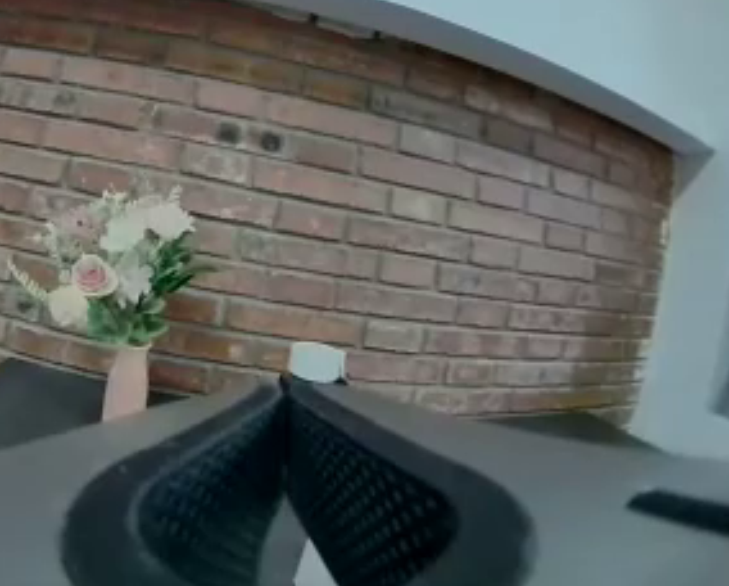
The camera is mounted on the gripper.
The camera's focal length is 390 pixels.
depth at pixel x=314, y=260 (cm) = 65
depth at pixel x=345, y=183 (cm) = 64
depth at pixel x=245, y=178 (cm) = 58
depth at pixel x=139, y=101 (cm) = 49
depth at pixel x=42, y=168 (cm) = 46
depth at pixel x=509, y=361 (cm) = 83
